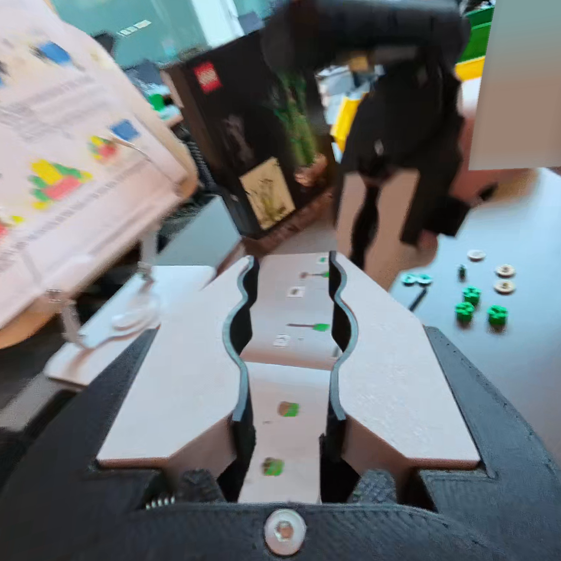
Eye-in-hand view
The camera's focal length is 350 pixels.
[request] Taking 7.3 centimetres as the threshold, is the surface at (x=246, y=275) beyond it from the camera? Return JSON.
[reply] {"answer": true}
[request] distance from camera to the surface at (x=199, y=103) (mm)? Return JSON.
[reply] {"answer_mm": 415}
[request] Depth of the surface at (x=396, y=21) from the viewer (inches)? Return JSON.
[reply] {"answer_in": 6.9}
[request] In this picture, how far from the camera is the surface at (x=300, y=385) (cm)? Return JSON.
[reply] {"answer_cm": 31.9}
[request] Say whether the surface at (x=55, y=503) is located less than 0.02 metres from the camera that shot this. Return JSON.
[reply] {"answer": false}
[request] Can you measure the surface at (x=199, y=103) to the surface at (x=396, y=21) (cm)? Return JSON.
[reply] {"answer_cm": 29.3}
